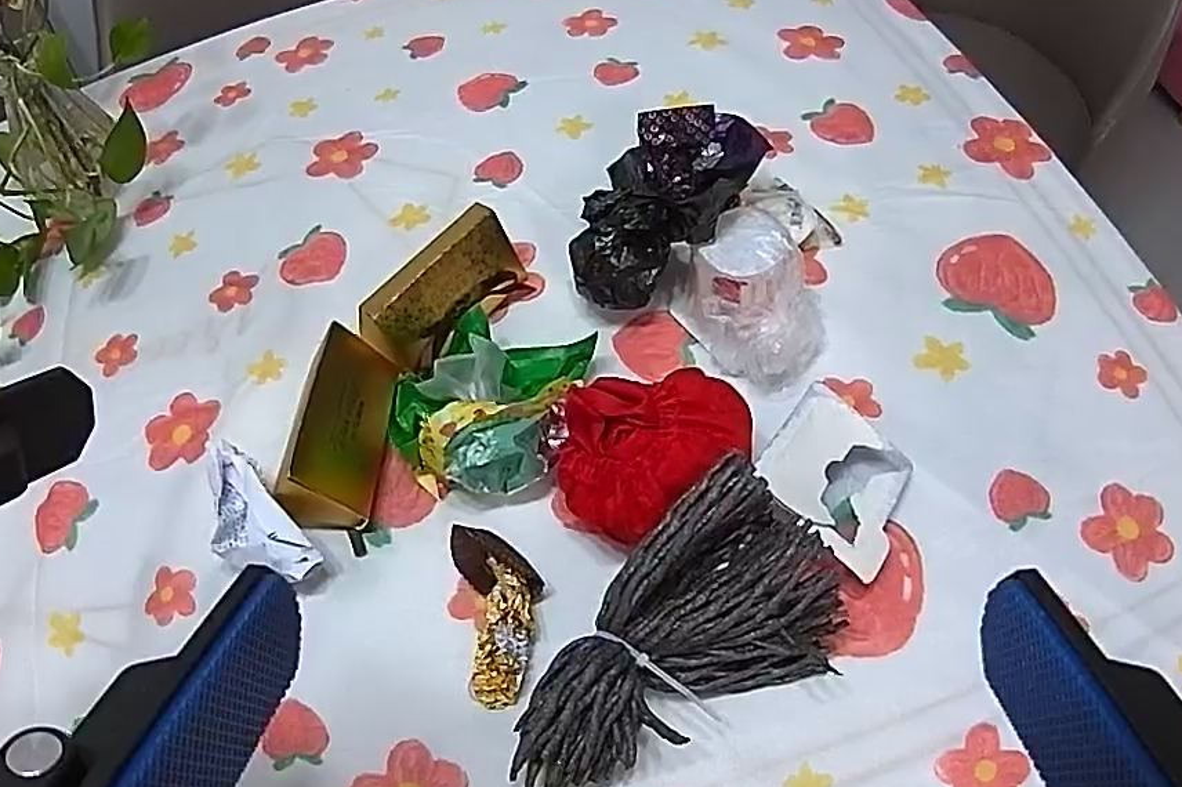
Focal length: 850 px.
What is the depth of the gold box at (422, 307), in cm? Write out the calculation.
True size: about 9.9 cm
Edge pixels: (378, 350), (504, 230)
Size in pixels = sqrt((504 - 378)^2 + (350 - 230)^2) = 174 px
Distance from the camera = focal length * true size / size in pixels = 850 * 9.9 / 174 = 48.4 cm
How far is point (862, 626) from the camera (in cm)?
36.9
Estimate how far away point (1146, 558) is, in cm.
37.5
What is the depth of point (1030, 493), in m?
0.40
